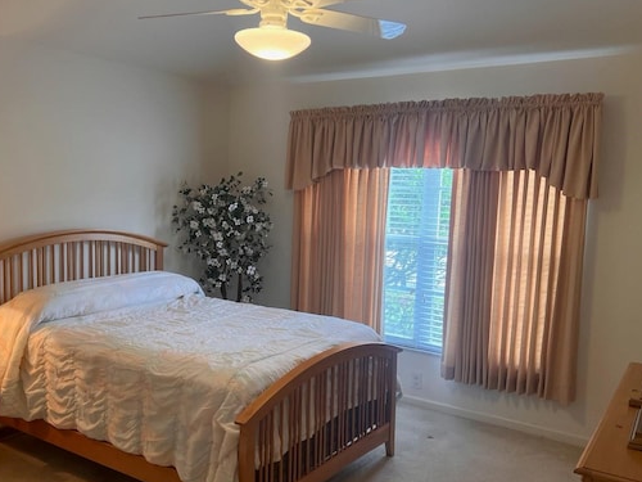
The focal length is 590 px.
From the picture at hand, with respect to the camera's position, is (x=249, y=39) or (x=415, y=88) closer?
(x=249, y=39)

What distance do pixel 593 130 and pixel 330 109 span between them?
6.20ft

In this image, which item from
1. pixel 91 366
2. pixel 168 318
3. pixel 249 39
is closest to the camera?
pixel 249 39

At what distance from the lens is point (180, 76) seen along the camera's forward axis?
191 inches

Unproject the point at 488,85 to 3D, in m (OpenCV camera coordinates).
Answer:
(1.13, -1.05, 4.12)

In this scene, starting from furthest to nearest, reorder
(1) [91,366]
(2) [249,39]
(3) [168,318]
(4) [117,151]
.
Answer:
(4) [117,151] → (3) [168,318] → (1) [91,366] → (2) [249,39]

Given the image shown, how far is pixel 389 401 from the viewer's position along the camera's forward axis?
3.55 meters

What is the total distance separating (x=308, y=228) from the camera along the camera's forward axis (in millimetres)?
4873

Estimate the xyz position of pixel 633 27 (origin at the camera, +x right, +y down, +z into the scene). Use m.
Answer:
(1.70, -1.16, 3.37)

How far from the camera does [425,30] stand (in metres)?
3.66

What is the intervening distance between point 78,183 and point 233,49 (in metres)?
1.47

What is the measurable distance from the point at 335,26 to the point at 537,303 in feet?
7.60

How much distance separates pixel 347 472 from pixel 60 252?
7.72 feet

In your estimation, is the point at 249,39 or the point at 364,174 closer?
the point at 249,39

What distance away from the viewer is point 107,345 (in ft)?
9.73

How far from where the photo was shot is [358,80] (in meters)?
4.64

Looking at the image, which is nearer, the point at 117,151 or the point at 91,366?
the point at 91,366

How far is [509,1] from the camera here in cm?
323

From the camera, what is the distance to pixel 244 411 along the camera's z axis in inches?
94.7

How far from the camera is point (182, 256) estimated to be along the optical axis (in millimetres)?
5029

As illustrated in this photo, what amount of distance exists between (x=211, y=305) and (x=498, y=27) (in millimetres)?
2515

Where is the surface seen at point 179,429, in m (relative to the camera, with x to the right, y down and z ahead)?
(-0.63, 0.84, 2.56)

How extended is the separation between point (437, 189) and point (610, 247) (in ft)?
4.00
